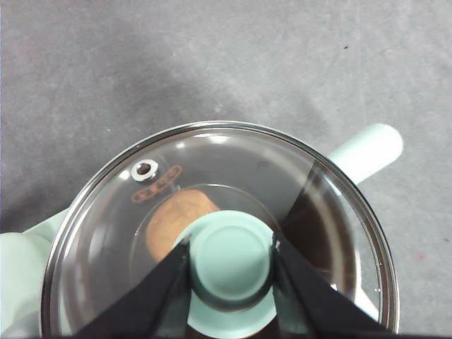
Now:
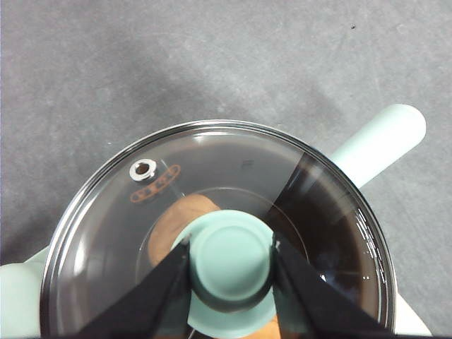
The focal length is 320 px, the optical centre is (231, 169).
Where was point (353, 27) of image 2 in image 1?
[345, 47]
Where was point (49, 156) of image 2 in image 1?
[49, 136]
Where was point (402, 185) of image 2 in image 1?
[376, 196]
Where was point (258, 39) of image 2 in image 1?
[258, 48]
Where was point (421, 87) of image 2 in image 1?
[401, 108]
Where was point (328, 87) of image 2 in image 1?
[318, 100]
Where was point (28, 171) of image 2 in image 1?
[26, 149]
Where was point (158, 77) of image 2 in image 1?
[161, 72]
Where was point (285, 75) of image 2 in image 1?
[280, 84]
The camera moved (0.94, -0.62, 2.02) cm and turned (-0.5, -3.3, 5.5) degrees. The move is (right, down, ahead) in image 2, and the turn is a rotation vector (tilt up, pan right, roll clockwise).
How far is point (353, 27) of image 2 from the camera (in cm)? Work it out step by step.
Same point in image 1: (345, 47)
Lens distortion: small
With the camera's turn undone = (345, 47) rotated by (0.5, 3.3, -5.5) degrees = (354, 30)
Shift in y = 30 - 27 = 3 px, too small to triangulate
Depth ≈ 37.1 cm
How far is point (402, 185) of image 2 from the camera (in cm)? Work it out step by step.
Same point in image 1: (376, 196)
Lens distortion: small
With the camera's turn undone = (376, 196) rotated by (0.5, 3.3, -5.5) degrees = (401, 179)
Shift in y = 179 - 185 = -6 px, too small to triangulate
Depth ≈ 31.7 cm
